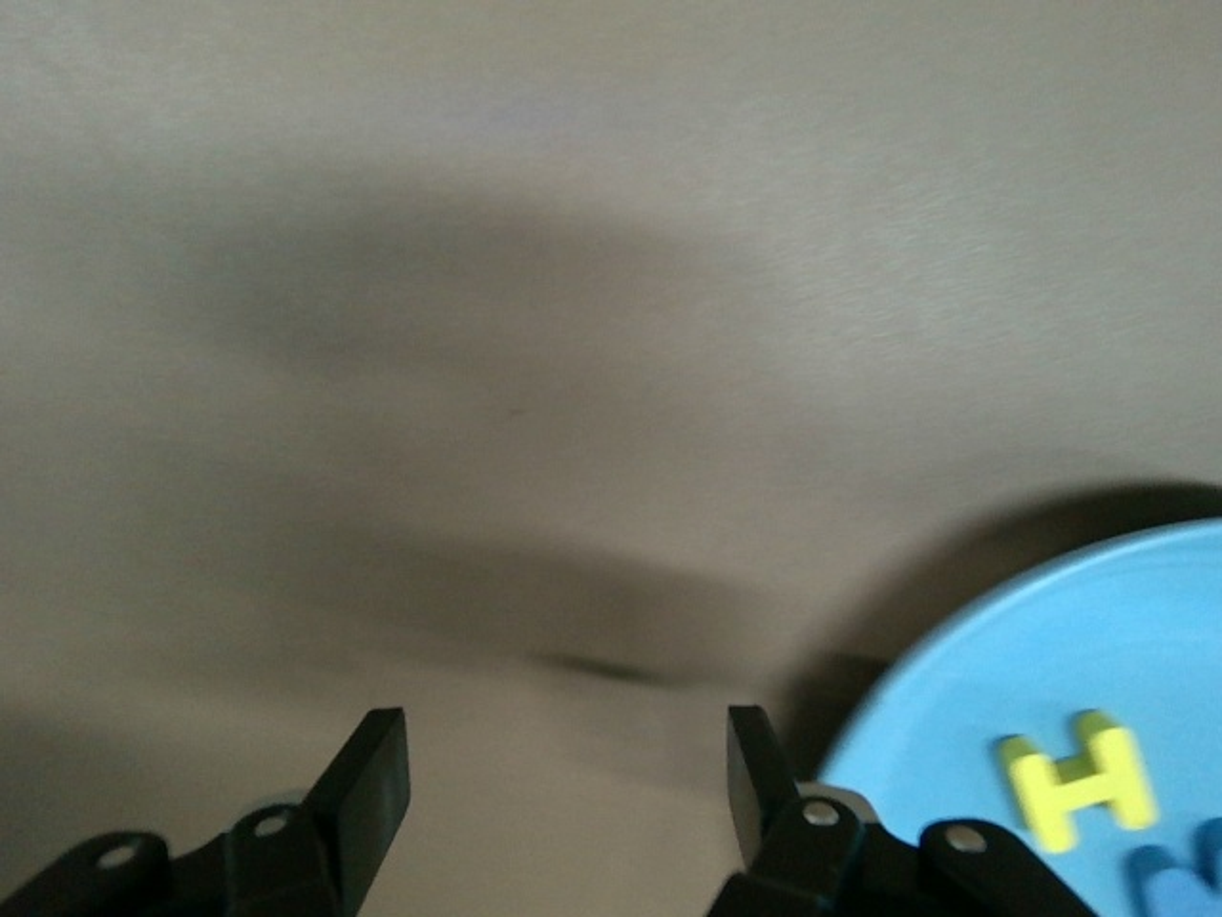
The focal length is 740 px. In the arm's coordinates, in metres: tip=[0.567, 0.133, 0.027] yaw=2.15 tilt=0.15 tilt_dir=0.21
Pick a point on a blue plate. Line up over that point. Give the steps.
Blue plate: pixel (993, 669)
Going straight down, the gripper lands at: (579, 659)
Error right in the picture ≈ 0.101 m
Error up in the picture ≈ 0.005 m
Picture right, in the arm's axes = (cos(yaw), sin(yaw)) = (cos(2.15), sin(2.15)) = (-0.547, 0.837)
Picture up, in the arm's axes = (-sin(yaw), cos(yaw)) = (-0.837, -0.547)
Move = error right * picture right + error up * picture up = 0.101 * (-0.547, 0.837) + 0.005 * (-0.837, -0.547) = (-0.059, 0.082) m
Goal = tip + move = (0.567, 0.133) + (-0.059, 0.082) = (0.508, 0.215) m
Length of the move = sqrt((-0.059)^2 + 0.082^2) = 0.101 m
Already lined up (within 0.02 m)? 0.101 >= 0.02, so no
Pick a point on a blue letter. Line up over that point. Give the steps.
Blue letter: pixel (1175, 881)
Going straight down, the gripper lands at: (579, 659)
Error right in the picture ≈ 0.157 m
Error up in the picture ≈ -0.058 m
Picture right, in the arm's axes = (cos(yaw), sin(yaw)) = (cos(2.15), sin(2.15)) = (-0.547, 0.837)
Picture up, in the arm's axes = (-sin(yaw), cos(yaw)) = (-0.837, -0.547)
Move = error right * picture right + error up * picture up = 0.157 * (-0.547, 0.837) + (-0.058) * (-0.837, -0.547) = (-0.037, 0.163) m
Goal = tip + move = (0.567, 0.133) + (-0.037, 0.163) = (0.530, 0.296) m
Length of the move = sqrt((-0.037)^2 + 0.163^2) = 0.167 m
Already lined up (within 0.02 m)? 0.167 >= 0.02, so no
